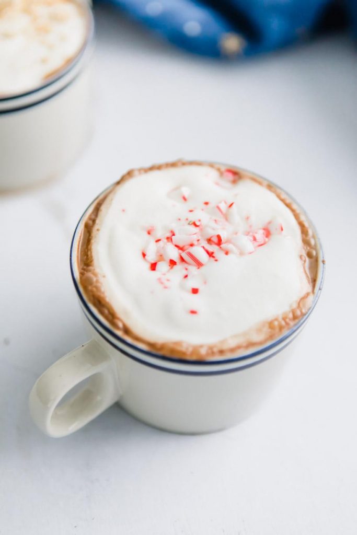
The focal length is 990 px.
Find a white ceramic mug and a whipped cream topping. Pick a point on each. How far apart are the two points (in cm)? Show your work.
White ceramic mug: at (153, 378), depth ≈ 35.3 cm
Whipped cream topping: at (197, 259), depth ≈ 36.3 cm
Difference in the image plane ≈ 4.5 cm
Depth difference = 36.3 - 35.3 = 1.0 cm
Total distance = √(difference in the image plane² + depth difference²) = √(4.5² + 1.0²) = 4.6 cm
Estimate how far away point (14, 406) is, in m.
0.403
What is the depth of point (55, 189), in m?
0.486
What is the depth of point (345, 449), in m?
0.396
